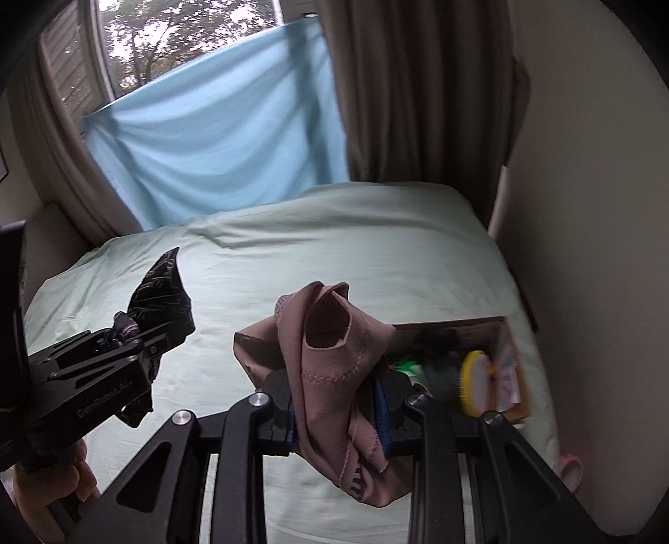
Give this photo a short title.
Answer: Grippers at work over a bed
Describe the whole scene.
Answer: A black gripper in the foreground holds a dusty pink cloth over a bed with a pale green cover, while a hand at the left holds another black gripper with something dark and crumpled in its jaws. An open box of assorted items sits on the right side of the bed. Behind it, a light blue cloth hangs across a window between dark curtains, with trees visible outside.
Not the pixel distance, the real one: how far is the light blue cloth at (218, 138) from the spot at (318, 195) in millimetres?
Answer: 528mm
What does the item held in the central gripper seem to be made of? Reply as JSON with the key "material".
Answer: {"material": "fabric"}
